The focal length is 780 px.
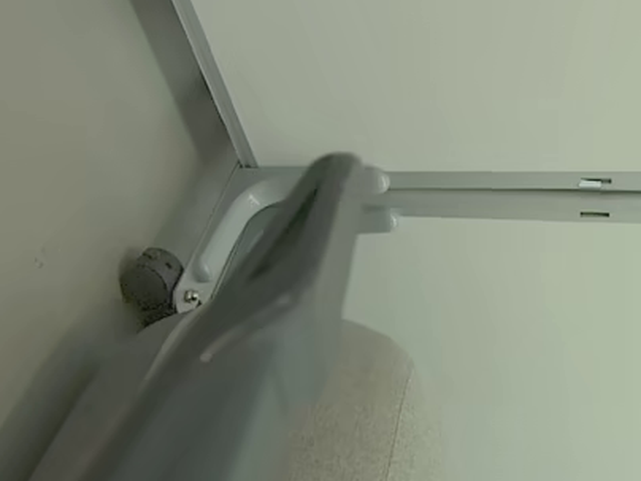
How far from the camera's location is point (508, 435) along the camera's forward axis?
1.30m

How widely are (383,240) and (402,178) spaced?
114mm

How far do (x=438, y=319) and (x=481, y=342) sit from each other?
0.07 m

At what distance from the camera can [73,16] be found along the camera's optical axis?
0.77m

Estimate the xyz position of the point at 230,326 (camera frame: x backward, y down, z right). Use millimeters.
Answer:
(-85, 8, -9)

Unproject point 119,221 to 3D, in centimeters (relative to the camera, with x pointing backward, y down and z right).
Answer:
(-85.8, -2.2, -19.8)

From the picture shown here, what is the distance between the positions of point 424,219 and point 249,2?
13.40 inches

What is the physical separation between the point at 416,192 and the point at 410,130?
3.99 inches

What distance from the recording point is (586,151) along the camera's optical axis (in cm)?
81.5

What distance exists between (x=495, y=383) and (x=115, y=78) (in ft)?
2.31

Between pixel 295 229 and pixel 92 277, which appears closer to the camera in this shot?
pixel 295 229

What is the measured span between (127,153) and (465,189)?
1.218 ft

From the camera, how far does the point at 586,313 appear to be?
101.8 centimetres

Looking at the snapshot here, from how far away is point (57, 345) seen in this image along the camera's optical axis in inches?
31.00

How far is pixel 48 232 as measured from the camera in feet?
2.50

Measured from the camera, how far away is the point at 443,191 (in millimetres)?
926

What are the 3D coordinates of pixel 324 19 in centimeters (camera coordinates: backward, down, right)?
(-77.3, -21.9, 0.3)

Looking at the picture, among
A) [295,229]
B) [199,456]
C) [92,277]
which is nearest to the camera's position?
[199,456]

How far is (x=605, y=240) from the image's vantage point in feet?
2.98

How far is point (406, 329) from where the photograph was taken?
3.729ft

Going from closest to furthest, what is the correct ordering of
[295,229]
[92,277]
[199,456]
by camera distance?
1. [199,456]
2. [295,229]
3. [92,277]

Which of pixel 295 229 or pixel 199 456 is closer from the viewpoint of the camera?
pixel 199 456
